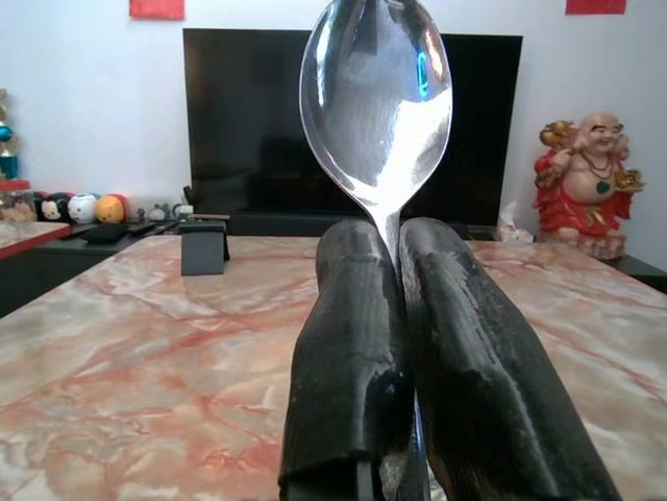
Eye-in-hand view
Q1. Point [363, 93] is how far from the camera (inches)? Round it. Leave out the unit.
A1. 4

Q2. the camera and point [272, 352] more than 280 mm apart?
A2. yes

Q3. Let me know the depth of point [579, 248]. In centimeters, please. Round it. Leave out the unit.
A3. 130

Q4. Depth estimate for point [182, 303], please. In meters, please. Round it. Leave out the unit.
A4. 0.55

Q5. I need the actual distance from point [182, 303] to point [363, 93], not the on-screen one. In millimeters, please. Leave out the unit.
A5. 497

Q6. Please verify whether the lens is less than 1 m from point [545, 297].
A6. yes

